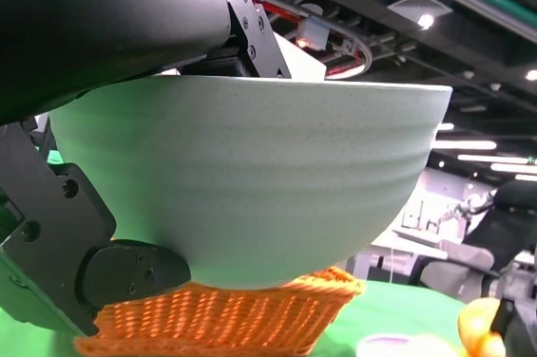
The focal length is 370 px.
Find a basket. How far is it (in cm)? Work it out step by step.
Location: (198, 322)
Edges: (75, 340), (339, 310)
Size in pixels = sqrt((339 - 75)^2 + (340 - 310)^2) = 266 px
True size: about 23.3 cm
Distance from the camera = focal length * true size / size in pixels = 370 * 23.3 / 266 = 32.4 cm
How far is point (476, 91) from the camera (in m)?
5.348
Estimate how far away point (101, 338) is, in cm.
29.3
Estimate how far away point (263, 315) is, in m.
0.328
